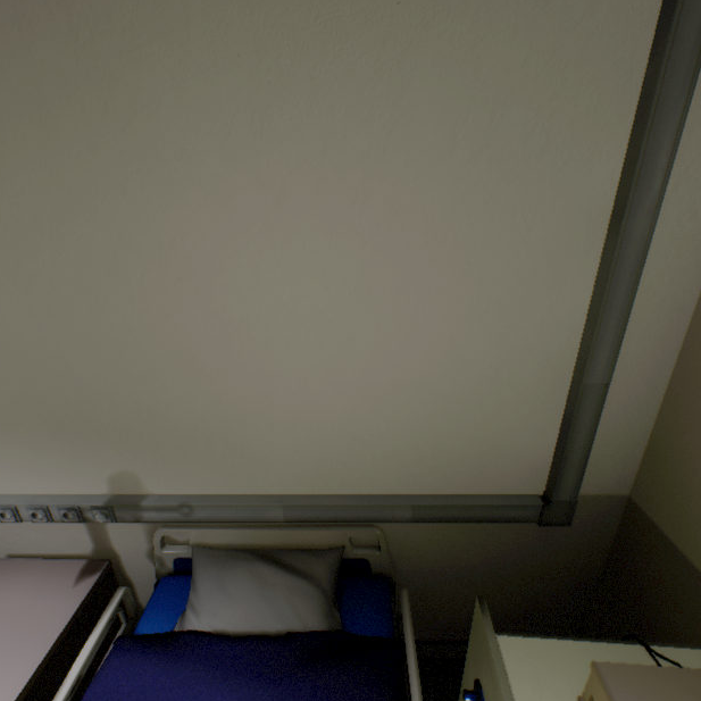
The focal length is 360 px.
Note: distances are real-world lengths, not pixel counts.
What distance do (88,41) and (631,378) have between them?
1865mm

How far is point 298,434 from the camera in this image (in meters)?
1.34

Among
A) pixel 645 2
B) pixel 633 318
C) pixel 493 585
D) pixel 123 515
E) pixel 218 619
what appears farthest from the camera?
pixel 493 585

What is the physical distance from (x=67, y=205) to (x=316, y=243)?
0.73 m

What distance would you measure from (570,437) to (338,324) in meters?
0.91

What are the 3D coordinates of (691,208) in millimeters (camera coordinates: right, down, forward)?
(968, -404, 1044)

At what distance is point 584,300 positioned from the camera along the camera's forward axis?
1145 millimetres

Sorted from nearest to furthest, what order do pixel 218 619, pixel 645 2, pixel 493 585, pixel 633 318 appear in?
pixel 645 2 < pixel 633 318 < pixel 218 619 < pixel 493 585

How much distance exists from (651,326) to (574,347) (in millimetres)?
240

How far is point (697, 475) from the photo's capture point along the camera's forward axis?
115cm

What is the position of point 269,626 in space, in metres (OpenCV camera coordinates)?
(-0.28, 0.95, 1.24)

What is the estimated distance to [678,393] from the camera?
1.21 m

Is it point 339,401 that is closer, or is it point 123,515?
point 339,401

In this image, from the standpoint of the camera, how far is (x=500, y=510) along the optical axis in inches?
55.5

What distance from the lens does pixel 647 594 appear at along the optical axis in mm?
1350

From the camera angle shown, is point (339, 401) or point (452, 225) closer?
point (452, 225)

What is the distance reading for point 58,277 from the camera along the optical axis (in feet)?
3.70

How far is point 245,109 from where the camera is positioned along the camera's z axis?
3.14 ft

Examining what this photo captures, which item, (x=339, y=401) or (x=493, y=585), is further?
(x=493, y=585)

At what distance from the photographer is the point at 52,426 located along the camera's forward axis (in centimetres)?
133

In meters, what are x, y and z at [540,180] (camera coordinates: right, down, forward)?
(0.53, -0.47, 1.02)

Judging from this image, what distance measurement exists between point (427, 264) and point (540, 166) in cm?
39

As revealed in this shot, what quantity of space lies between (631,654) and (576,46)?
1.39 metres
